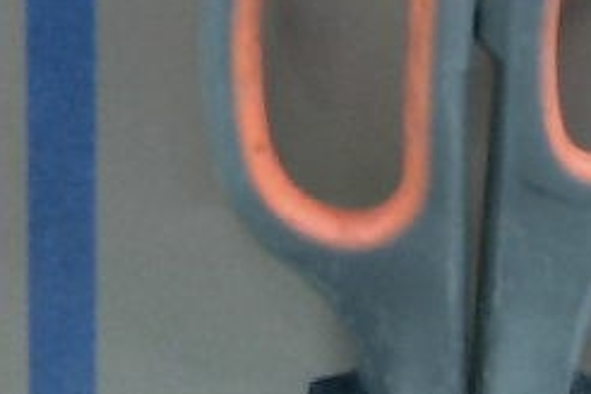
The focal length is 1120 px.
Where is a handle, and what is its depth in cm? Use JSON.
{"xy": [387, 260], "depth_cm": 14.4}
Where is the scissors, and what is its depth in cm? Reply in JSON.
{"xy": [467, 383], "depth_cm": 14.9}
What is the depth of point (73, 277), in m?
0.17
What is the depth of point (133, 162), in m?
0.17
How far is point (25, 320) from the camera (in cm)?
16.8
